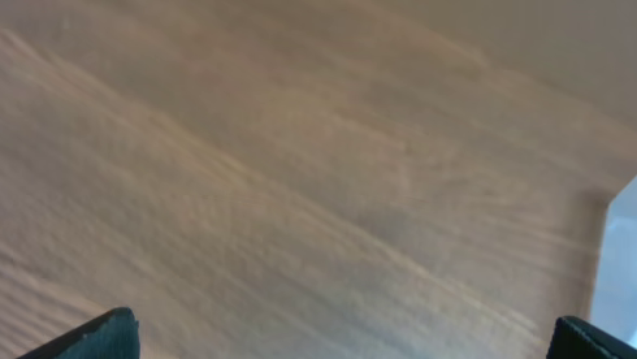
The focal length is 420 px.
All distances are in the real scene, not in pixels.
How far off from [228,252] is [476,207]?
0.237 meters

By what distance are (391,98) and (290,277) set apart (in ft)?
0.841

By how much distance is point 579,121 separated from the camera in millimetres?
523

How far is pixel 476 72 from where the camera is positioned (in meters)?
0.553

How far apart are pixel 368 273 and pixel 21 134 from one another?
1.035 feet

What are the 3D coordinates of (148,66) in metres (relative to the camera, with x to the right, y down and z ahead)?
(-0.176, -0.117, 0.452)

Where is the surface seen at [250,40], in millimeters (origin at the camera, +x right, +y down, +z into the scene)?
(-80, -165, 510)

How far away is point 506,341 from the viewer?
32.2cm

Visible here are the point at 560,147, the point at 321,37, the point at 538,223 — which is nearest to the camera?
the point at 538,223

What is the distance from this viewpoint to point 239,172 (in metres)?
0.385

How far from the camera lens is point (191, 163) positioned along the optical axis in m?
0.383

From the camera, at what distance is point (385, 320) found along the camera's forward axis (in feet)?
1.047

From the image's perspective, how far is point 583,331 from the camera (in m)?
0.081

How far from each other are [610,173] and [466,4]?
28.4cm

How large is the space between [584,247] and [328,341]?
273 millimetres

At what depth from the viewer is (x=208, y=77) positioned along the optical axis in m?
0.457

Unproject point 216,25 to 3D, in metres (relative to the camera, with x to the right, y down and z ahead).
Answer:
(-0.122, -0.186, 0.519)

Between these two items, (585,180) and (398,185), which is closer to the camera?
(398,185)

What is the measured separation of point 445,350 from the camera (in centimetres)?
31.1

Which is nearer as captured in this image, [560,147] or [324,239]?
[324,239]

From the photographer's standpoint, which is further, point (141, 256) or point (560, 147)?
point (560, 147)

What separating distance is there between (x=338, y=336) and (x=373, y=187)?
0.146 meters

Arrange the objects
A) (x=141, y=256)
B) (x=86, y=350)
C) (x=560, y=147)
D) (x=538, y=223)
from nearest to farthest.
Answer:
1. (x=86, y=350)
2. (x=141, y=256)
3. (x=538, y=223)
4. (x=560, y=147)
